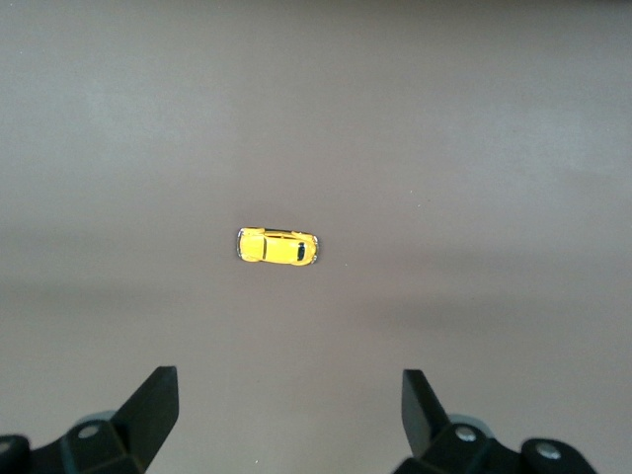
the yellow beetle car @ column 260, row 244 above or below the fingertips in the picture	above
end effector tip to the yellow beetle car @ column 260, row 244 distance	36.4 centimeters
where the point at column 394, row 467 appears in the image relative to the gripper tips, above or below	below
